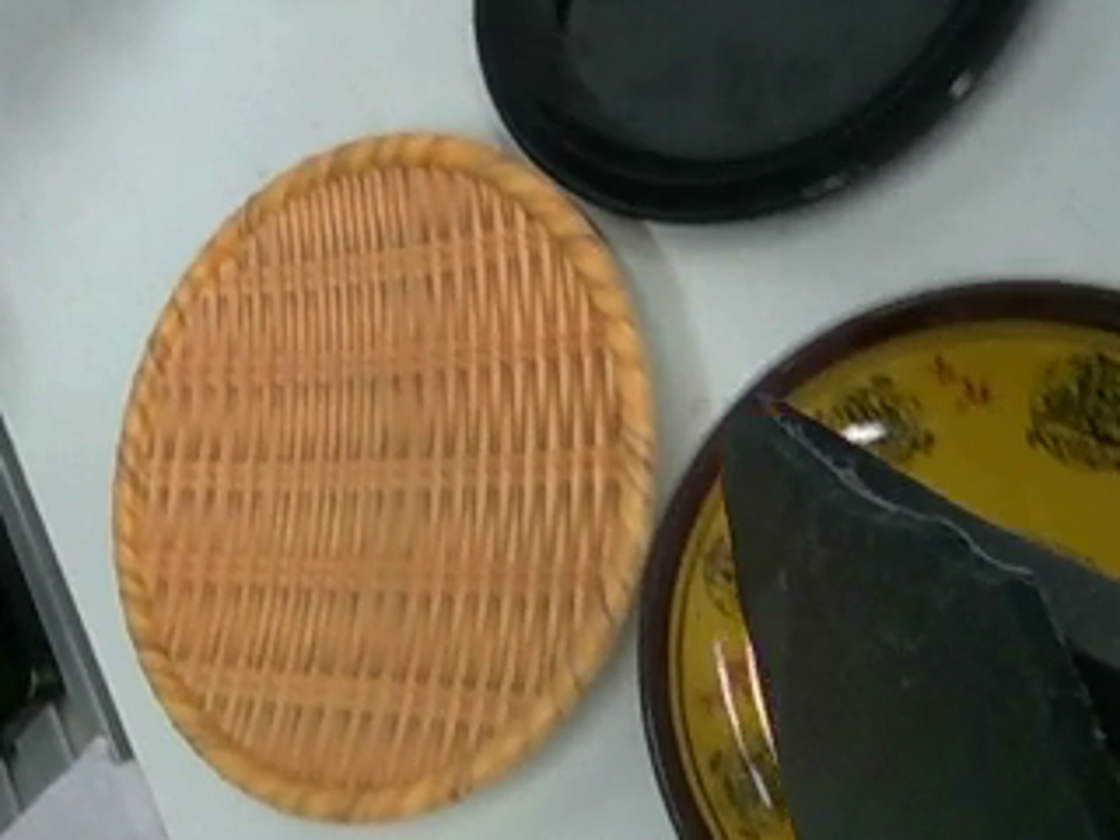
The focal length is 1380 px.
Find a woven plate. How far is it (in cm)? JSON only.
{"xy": [383, 467], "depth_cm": 36.8}
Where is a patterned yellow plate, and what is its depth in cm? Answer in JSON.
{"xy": [1107, 425], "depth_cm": 26.4}
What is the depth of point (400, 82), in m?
0.410
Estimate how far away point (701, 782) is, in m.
0.290
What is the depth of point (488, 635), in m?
0.328
